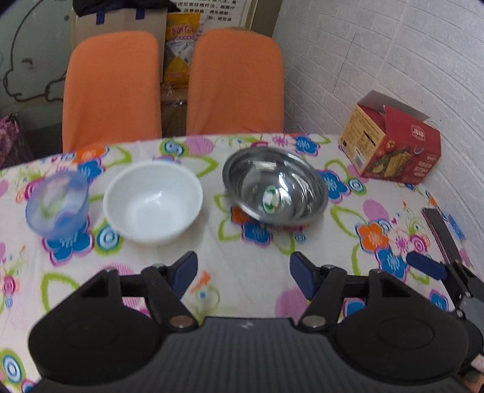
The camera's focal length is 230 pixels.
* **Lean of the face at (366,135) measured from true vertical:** 1 degree
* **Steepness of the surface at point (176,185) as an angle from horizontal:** 67 degrees
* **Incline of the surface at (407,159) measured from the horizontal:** 90 degrees
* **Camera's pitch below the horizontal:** 47 degrees
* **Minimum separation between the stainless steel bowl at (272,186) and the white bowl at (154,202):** 3 cm
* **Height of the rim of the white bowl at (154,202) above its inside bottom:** 5 cm
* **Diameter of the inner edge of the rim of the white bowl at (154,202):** 10 cm
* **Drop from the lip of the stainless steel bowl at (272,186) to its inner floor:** 4 cm
